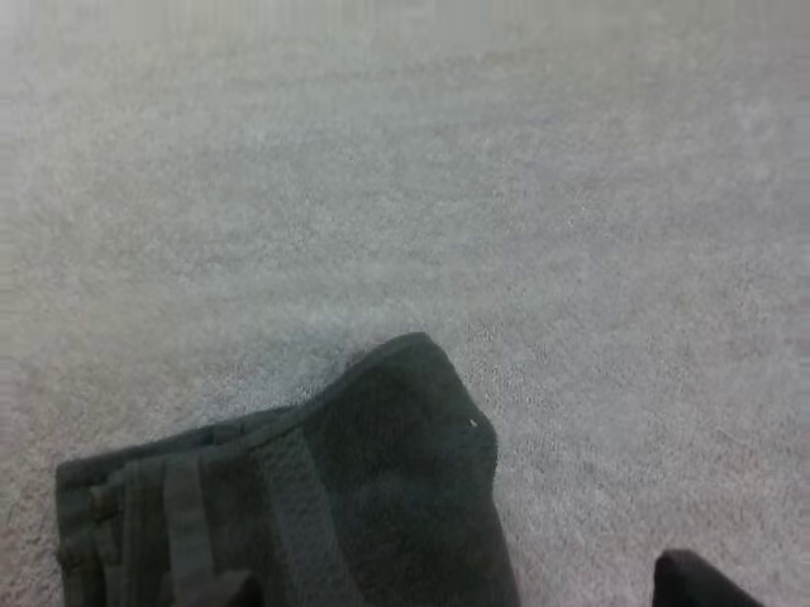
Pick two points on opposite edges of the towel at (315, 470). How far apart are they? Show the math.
True size ≈ 21.9 cm
Endpoints: (57, 470), (495, 470)
Size in pixels = 495 − 57 = 438 px
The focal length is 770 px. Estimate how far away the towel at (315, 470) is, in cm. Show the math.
Distance from the camera = focal length × true size ÷ size in pixels = 770 × 21.9 ÷ 438 = 38.5 cm
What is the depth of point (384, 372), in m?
0.37
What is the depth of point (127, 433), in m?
0.41
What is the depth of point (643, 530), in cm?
39.3
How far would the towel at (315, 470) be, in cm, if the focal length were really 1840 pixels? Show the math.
Distance from the camera = focal length × true size ÷ size in pixels = 1840 × 21.9 ÷ 438 = 92.0 cm
